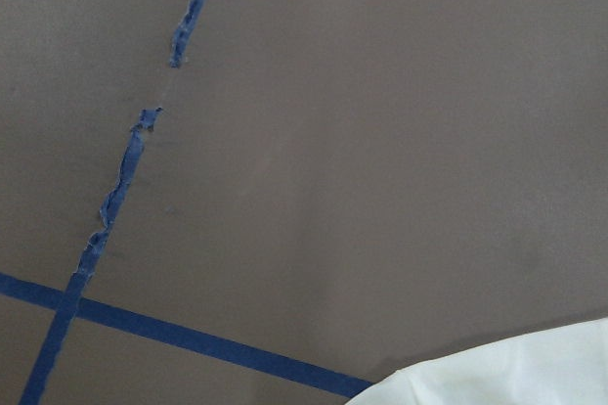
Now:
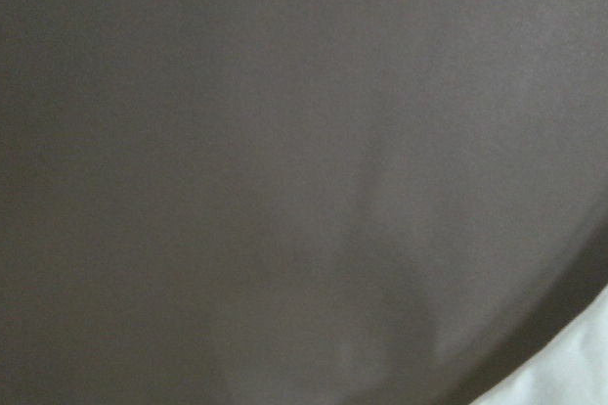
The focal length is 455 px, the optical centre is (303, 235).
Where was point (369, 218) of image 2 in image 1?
out of view
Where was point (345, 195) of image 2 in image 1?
out of view
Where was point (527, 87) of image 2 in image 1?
out of view
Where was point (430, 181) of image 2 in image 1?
out of view
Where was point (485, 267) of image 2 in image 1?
out of view
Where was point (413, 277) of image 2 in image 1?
out of view
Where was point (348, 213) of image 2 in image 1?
out of view
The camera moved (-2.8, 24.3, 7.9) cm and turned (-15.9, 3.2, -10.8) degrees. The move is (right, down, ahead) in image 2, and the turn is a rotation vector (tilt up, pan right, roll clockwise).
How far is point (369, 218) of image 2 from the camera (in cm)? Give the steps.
In image 1: out of view, so can't triangulate
Depth by eye ≈ 16.3 cm
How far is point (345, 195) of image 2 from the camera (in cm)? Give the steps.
In image 1: out of view, so can't triangulate
Depth by eye ≈ 16.2 cm
